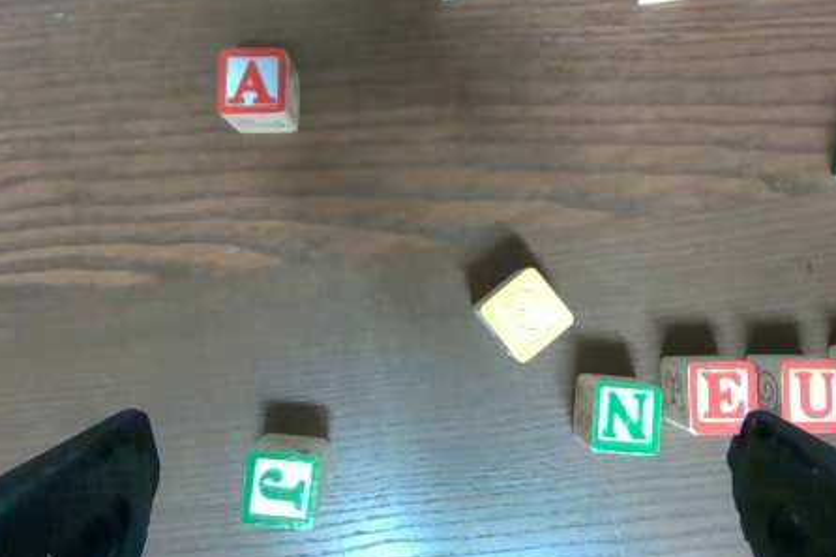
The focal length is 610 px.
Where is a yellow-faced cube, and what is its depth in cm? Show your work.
Pixel: (523, 314)
Endpoints: (501, 285), (548, 341)
Apparent span = √((548 − 501)² + (341 − 285)²) = 73 px
True span ≈ 3.1 cm
Distance from the camera = focal length × true span / apparent span = 610 × 3.1 / 73 = 25.9 cm
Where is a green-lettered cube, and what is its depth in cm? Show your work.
Pixel: (282, 486)
Endpoints: (245, 477), (321, 486)
Apparent span = √((321 − 245)² + (486 − 477)²) = 77 px
True span ≈ 3.1 cm
Distance from the camera = focal length × true span / apparent span = 610 × 3.1 / 77 = 24.6 cm
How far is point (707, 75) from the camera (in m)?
0.31
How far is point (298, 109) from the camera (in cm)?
29.6
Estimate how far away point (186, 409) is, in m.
0.28
